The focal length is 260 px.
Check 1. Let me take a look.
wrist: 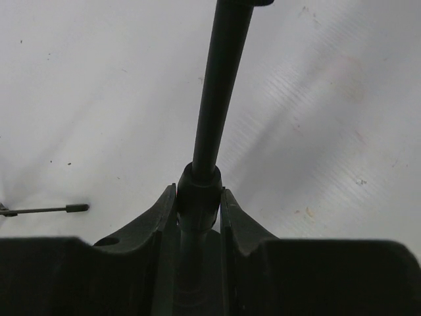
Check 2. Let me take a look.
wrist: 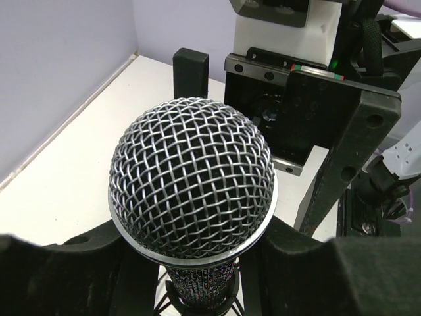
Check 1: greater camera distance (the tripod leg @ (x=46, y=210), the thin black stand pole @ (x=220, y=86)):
the tripod leg
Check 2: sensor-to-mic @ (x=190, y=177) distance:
6.6 centimeters
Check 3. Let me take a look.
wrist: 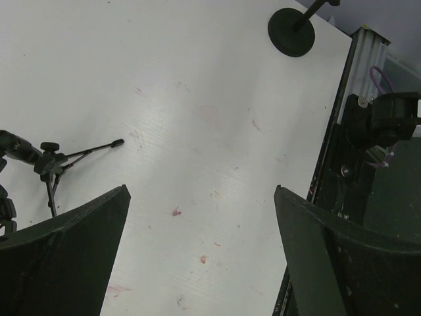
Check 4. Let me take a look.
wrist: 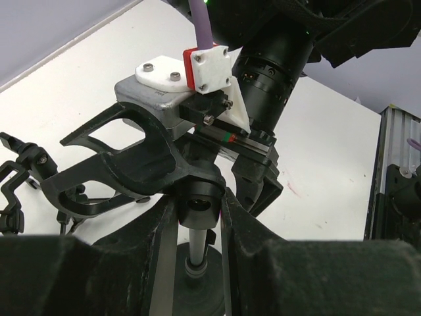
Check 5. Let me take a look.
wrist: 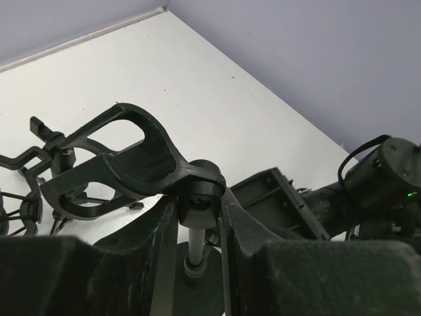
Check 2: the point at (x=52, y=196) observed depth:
54.2 centimeters
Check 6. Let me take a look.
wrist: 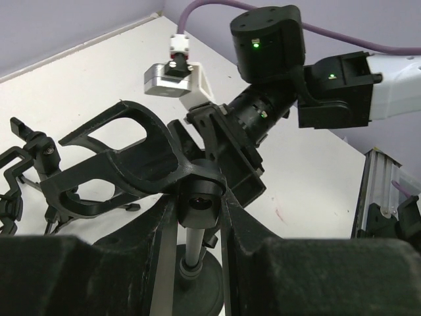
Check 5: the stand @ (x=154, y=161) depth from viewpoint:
11.4 centimeters
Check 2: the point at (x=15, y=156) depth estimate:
56.5 centimeters
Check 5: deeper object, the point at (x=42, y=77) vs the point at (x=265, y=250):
the point at (x=42, y=77)
